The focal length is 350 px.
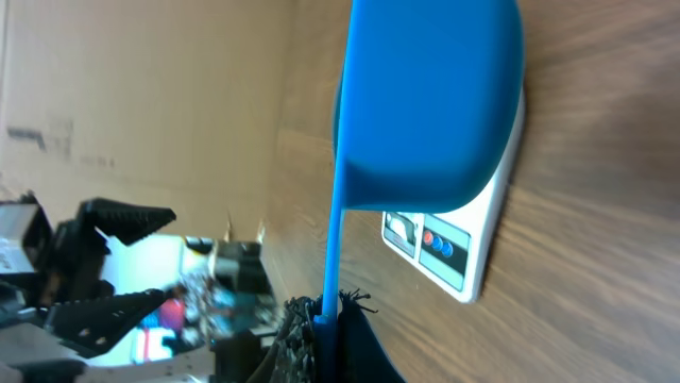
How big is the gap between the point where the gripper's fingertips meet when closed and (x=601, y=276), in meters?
0.20

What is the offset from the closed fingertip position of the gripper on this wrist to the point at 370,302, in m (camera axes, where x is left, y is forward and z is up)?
(-0.045, 0.365, -0.116)

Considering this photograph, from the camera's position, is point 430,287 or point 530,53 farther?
point 430,287

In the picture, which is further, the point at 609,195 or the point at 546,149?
the point at 546,149

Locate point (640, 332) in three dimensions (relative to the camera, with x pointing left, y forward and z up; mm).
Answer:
(-167, 189, -79)

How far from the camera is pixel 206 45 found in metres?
0.99

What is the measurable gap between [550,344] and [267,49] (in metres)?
1.05

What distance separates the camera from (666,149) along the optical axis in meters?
0.19

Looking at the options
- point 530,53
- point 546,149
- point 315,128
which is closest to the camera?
point 546,149

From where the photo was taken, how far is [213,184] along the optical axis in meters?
1.07

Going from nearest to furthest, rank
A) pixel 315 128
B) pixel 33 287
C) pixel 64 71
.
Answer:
pixel 33 287
pixel 315 128
pixel 64 71

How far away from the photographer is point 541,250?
0.25 meters

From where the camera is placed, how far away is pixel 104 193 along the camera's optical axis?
957 mm

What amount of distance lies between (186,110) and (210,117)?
0.229ft

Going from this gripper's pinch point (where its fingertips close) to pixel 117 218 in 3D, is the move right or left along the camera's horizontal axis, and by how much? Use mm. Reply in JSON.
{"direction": "left", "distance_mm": 225}

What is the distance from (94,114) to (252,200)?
492 mm

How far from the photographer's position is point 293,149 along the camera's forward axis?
0.90 meters

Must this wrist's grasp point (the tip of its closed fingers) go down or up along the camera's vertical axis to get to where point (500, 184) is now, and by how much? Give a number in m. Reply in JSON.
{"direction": "up", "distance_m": 0.039}

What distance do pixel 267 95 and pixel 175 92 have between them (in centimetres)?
26.4

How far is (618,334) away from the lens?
0.647 feet

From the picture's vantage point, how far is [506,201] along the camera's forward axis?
0.28m

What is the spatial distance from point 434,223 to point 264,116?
2.869ft

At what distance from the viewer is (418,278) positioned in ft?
1.23

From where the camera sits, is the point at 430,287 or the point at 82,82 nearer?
the point at 430,287

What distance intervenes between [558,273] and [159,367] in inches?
21.97

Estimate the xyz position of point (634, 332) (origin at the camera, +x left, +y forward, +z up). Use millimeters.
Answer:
(-167, 191, -80)

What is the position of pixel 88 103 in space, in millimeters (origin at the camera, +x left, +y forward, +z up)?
(659, 906, 228)
